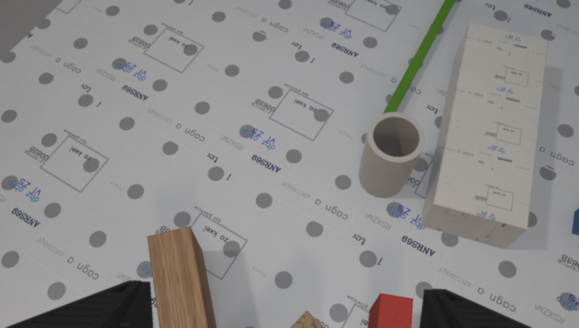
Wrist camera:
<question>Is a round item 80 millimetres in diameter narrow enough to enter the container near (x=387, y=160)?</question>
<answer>No.</answer>
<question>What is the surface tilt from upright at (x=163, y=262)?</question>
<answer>~90°.</answer>
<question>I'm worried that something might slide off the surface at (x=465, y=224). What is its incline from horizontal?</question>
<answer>~90°.</answer>
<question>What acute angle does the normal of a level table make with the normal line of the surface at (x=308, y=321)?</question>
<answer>~0°.</answer>
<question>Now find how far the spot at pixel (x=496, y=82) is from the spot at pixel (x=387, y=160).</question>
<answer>~146 millimetres.</answer>
